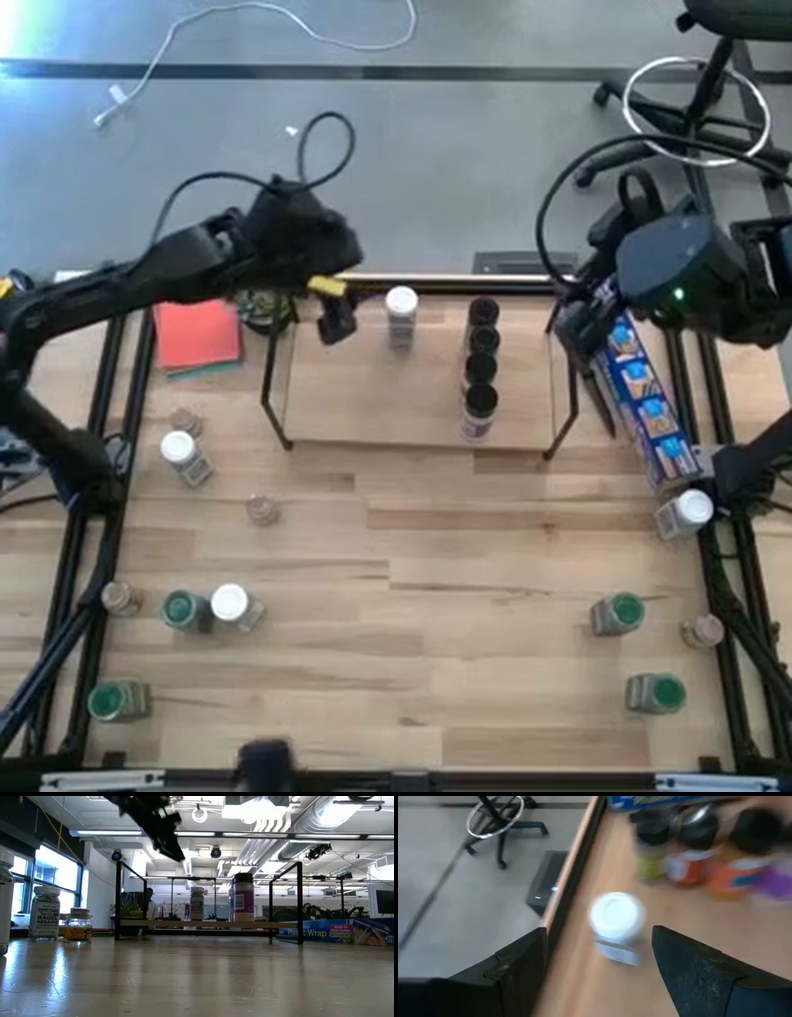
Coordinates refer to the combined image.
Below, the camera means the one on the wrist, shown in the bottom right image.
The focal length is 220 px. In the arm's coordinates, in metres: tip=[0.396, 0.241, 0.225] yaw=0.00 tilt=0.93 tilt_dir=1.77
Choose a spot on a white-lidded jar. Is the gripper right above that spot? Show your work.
White-lidded jar: pixel (617, 923)
Spot straight below the gripper: (627, 989)
Error right in the picture ≈ 0.004 m
Error up in the picture ≈ 0.037 m
Picture right, in the arm's axes = (cos(yaw), sin(yaw)) = (cos(0.00), sin(0.00)) = (1.000, 0.000)
Picture up, in the arm's axes = (-sin(yaw), cos(yaw)) = (0.000, 1.000)
Move = error right × picture right + error up × picture up = 0.004 × (1.000, 0.000) + 0.037 × (0.000, 1.000) = (0.004, 0.037) m
Target = tip + move = (0.396, 0.241) + (0.004, 0.037) = (0.400, 0.278) m
Length of the move = √(0.004² + 0.037²) = 0.037 m
Lined up (within 0.02 m)? 0.037 ≥ 0.02, so no
